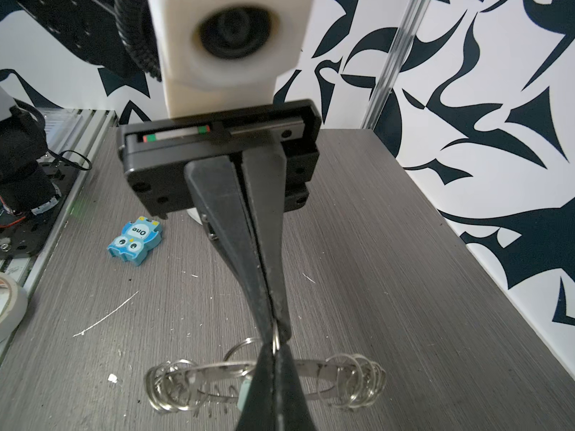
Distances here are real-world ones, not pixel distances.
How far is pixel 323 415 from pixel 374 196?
39.6cm

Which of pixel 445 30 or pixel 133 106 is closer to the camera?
pixel 445 30

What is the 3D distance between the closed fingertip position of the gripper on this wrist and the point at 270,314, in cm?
1.4

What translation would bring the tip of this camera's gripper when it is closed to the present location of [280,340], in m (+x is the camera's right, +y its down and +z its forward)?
(0.003, -0.003, 0.005)

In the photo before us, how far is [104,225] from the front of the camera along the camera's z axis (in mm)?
378

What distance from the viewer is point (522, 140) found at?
1.417ft

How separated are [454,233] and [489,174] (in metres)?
0.12

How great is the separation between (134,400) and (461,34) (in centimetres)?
78.9

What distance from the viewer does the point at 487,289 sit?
1.405 ft

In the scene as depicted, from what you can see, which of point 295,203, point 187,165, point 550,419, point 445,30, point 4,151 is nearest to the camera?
point 187,165

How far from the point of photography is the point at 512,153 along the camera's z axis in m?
0.45

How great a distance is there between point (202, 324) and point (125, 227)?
0.19 m

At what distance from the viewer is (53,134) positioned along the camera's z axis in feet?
1.63

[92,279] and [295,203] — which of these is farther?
[92,279]

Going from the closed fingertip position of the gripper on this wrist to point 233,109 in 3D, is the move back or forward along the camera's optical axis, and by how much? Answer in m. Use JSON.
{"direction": "forward", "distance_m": 0.026}

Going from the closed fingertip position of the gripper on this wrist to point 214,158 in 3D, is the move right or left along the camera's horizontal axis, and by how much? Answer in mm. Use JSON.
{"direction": "left", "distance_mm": 26}

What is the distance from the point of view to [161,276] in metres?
0.34

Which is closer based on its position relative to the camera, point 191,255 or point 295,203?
point 295,203

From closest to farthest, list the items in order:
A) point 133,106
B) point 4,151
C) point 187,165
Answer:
point 187,165 < point 4,151 < point 133,106

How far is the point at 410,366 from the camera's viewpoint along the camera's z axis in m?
0.32

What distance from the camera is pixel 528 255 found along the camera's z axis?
428 mm

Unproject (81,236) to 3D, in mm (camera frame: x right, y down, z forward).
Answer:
(-321, 30, 357)

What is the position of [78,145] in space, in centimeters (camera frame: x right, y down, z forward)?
(-44.2, -13.9, 48.8)

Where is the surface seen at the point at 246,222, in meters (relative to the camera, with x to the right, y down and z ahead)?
(-0.018, 0.003, 0.103)

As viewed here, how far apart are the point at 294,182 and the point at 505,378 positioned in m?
0.40

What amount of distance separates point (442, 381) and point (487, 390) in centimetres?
6.1

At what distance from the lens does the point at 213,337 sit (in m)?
0.30
